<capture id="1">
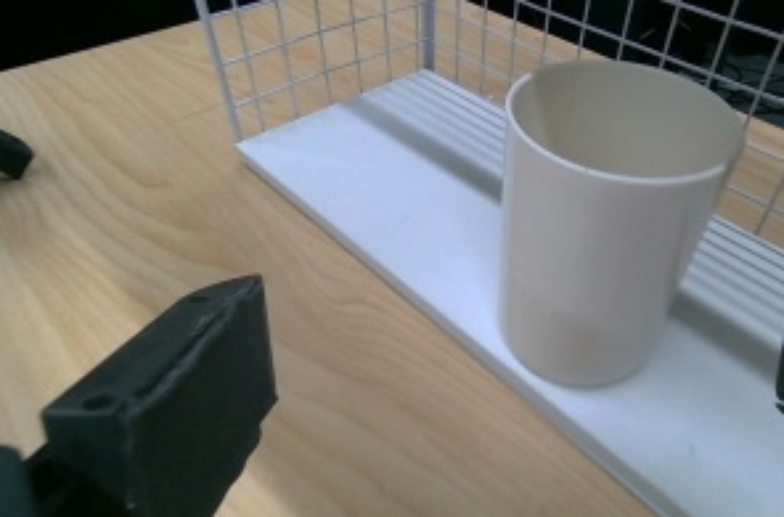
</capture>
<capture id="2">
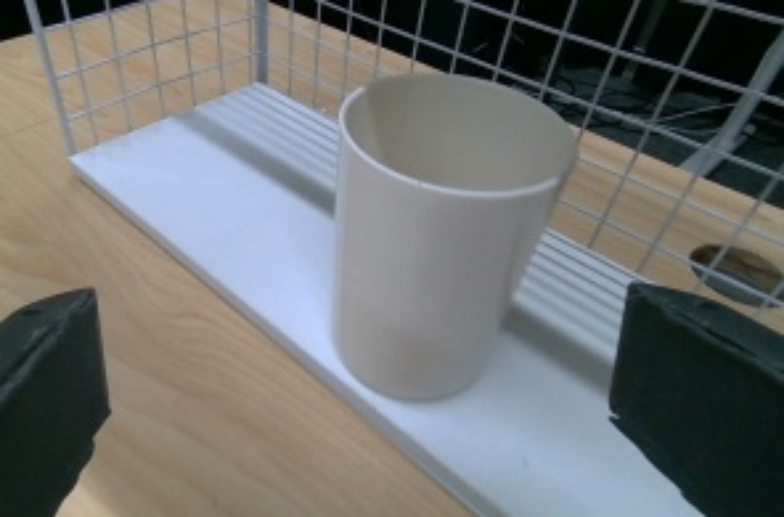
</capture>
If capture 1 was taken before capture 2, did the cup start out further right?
yes
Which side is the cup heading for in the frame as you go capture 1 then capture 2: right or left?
left
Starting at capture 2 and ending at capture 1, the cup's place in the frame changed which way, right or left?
right
